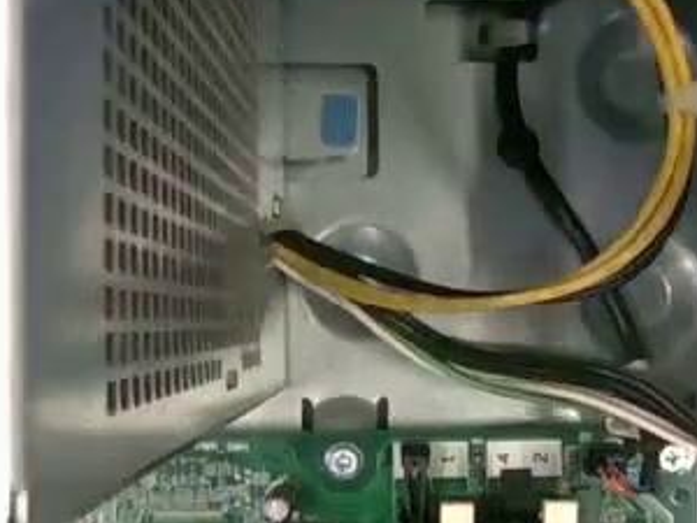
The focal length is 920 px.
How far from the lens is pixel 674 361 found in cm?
20.8

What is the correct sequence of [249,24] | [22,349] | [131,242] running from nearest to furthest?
[22,349] < [131,242] < [249,24]

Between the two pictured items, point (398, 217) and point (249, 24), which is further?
point (398, 217)

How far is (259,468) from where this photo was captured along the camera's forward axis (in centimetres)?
20.2

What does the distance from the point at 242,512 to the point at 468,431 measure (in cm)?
5.3

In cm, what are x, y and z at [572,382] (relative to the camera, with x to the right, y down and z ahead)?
(4.9, 2.6, 19.7)

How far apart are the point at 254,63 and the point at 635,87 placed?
0.094 m

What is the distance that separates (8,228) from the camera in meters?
0.063

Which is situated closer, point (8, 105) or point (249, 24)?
point (8, 105)

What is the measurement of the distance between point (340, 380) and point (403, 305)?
4.2 cm

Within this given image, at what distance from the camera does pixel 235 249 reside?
15.0 centimetres

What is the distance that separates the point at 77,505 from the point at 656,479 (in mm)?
156

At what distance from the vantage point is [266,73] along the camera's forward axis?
0.188 m

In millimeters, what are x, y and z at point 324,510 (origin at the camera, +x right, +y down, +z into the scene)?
(-5, 55, 201)

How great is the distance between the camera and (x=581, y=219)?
0.213m

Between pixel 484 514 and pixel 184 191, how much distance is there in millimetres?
112

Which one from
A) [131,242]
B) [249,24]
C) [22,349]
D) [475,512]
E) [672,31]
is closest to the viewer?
[22,349]

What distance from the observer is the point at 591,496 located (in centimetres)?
19.8

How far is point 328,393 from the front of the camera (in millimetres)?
212

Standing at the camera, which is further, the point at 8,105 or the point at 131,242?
the point at 131,242

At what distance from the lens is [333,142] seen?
0.709 feet

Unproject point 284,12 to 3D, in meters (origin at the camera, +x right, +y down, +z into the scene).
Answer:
(-0.015, -0.058, 0.220)

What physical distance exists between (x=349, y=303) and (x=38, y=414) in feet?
0.425
